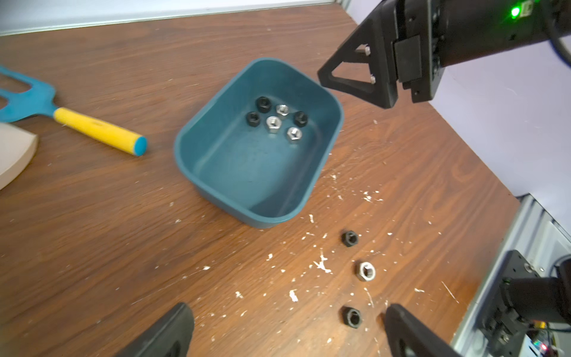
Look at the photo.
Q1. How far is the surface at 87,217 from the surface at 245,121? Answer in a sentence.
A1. The distance from the surface at 87,217 to the surface at 245,121 is 9.4 inches.

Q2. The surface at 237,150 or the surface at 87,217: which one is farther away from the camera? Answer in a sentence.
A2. Between the surface at 87,217 and the surface at 237,150, the one that lies farther from the camera is the surface at 237,150.

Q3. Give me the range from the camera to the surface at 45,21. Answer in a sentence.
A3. The range from the camera to the surface at 45,21 is 12.4 inches.

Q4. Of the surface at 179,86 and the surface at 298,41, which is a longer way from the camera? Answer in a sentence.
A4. Of the surface at 179,86 and the surface at 298,41, the camera is farther from the surface at 298,41.

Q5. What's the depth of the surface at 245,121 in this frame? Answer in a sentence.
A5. The estimated depth of the surface at 245,121 from the camera is 13.4 inches.

